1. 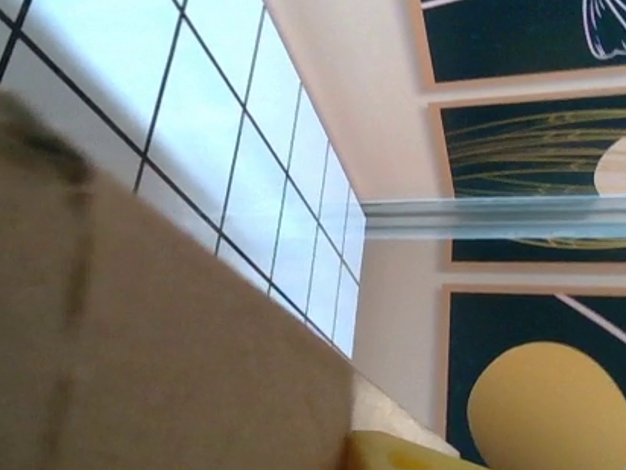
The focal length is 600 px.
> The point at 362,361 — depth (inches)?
31.8
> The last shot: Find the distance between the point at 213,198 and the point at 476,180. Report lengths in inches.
18.8
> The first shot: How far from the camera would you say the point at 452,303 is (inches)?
32.3
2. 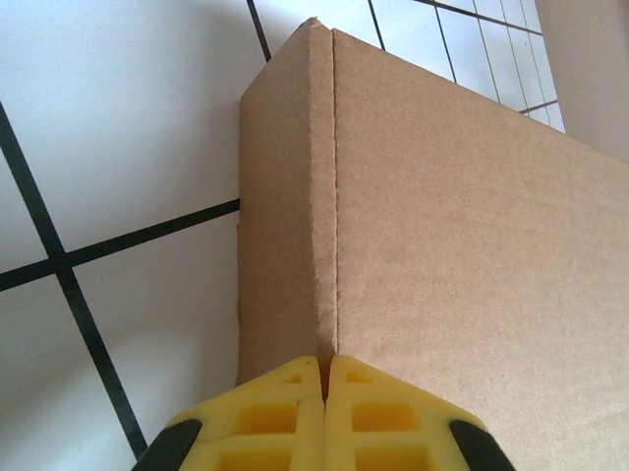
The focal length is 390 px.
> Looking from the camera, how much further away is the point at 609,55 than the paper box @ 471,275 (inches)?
17.9
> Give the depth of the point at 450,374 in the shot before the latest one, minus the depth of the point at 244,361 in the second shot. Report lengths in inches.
25.7
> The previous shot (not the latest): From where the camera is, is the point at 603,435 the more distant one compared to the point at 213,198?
Yes
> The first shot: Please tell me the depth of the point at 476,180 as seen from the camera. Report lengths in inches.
30.9
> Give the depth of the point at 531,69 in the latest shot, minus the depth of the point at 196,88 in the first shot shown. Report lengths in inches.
4.7
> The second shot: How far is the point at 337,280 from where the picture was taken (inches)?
3.8
